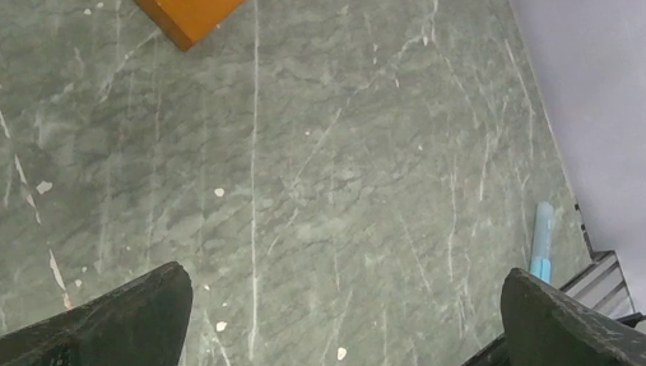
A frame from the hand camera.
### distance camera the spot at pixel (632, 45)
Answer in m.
0.650 m

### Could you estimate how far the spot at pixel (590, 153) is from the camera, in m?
0.721 m

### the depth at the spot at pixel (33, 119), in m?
0.341 m

